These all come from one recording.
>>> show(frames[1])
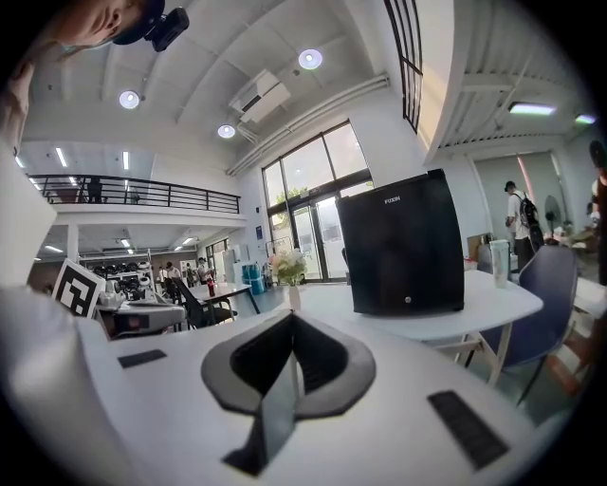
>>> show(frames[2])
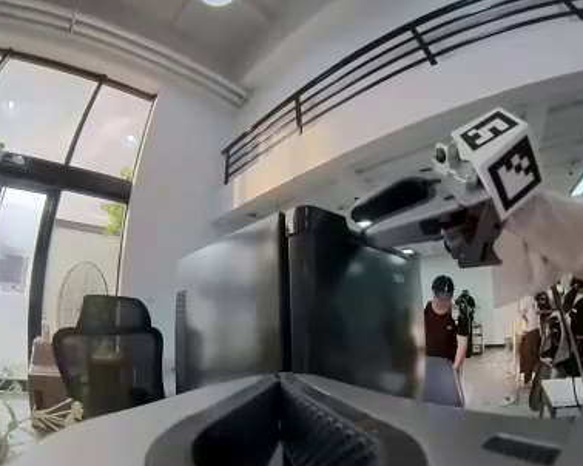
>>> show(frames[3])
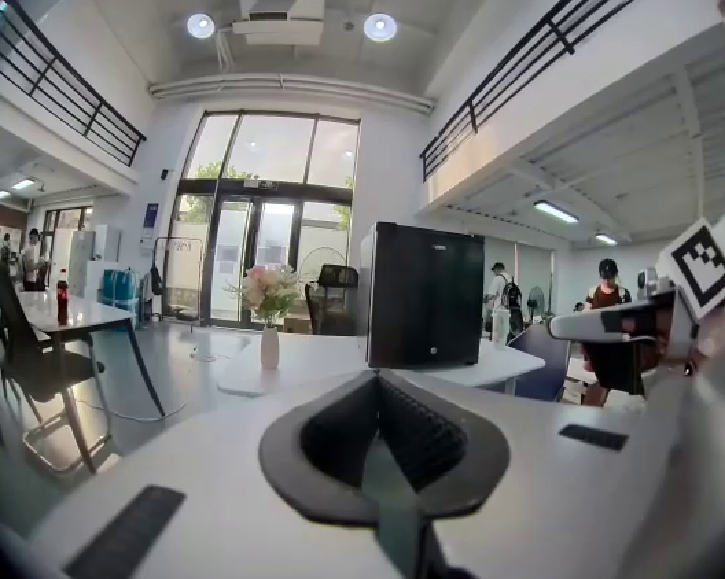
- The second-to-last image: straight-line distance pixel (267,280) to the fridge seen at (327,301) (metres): 0.07
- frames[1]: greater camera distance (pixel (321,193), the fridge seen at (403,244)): pixel (321,193)
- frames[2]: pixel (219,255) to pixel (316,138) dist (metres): 2.27
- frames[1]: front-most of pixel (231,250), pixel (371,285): pixel (371,285)
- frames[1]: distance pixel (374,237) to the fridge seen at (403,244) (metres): 0.10
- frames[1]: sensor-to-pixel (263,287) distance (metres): 4.06
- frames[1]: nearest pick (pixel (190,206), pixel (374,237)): pixel (374,237)
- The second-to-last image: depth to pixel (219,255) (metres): 0.35
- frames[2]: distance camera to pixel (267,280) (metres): 0.26
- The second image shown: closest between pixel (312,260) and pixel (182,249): pixel (312,260)
